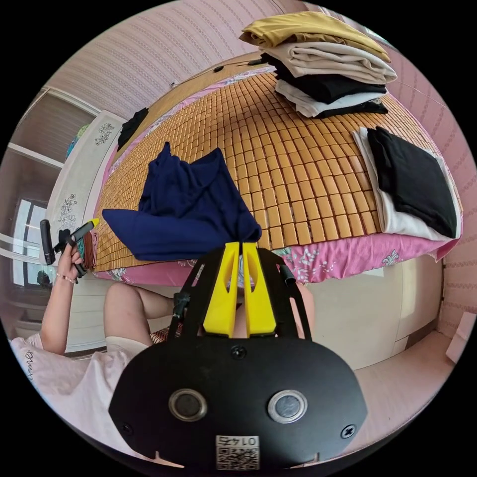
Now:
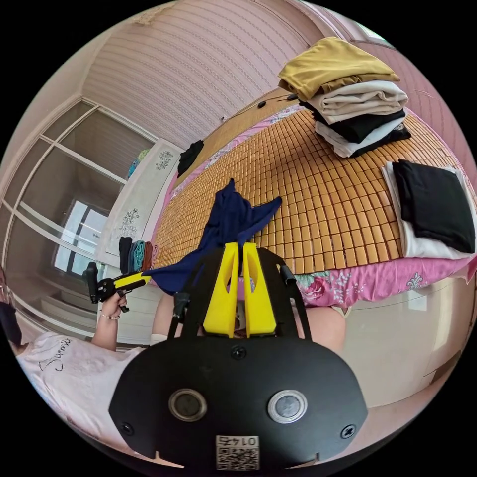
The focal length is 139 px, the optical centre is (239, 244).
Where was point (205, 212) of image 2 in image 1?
[141, 185]
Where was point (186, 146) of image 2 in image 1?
[129, 116]
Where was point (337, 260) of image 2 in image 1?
[300, 234]
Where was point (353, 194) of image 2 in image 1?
[318, 156]
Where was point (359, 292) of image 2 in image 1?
[328, 271]
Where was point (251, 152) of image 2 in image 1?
[196, 113]
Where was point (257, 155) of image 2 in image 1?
[203, 116]
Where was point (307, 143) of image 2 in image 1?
[264, 102]
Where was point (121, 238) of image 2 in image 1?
[60, 231]
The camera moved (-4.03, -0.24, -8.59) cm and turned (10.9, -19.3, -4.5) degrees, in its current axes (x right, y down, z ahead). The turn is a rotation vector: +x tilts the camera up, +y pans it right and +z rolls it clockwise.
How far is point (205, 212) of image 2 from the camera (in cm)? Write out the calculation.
Match in image 1: (141, 185)
Lens distortion: too large to triangulate
Depth ≈ 79.9 cm
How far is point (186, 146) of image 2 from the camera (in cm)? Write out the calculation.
Match in image 1: (129, 116)
Lens distortion: too large to triangulate
Depth ≈ 201.5 cm
